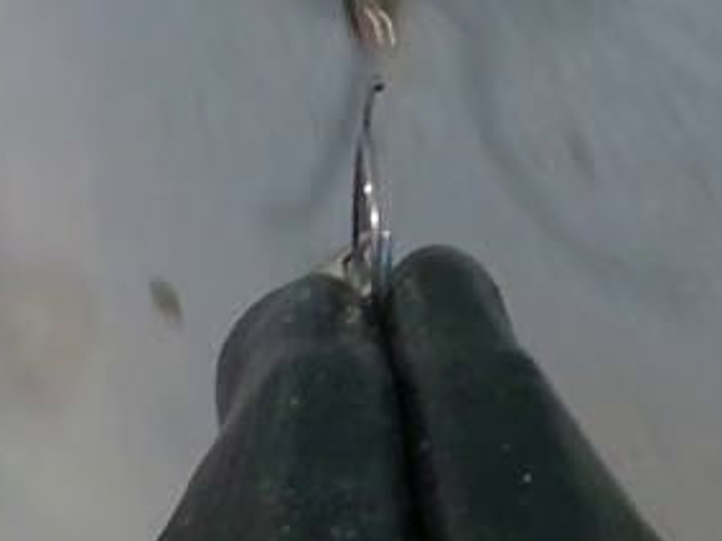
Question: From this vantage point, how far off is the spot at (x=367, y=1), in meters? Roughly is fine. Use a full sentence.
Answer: The z-distance from the camera to the spot at (x=367, y=1) is 0.16 m.

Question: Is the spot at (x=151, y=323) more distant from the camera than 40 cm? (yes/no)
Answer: No

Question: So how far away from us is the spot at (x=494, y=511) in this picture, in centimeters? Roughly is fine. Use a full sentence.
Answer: Seen from the camera, the spot at (x=494, y=511) lies at a depth of 6 cm.

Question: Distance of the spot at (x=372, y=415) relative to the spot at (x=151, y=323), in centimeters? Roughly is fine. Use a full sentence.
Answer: The actual distance between the spot at (x=151, y=323) and the spot at (x=372, y=415) is close to 15 cm.

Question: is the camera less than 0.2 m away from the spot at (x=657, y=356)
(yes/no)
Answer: Yes

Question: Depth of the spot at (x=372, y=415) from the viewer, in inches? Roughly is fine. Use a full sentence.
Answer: The distance between the lens and the spot at (x=372, y=415) is 3 in.

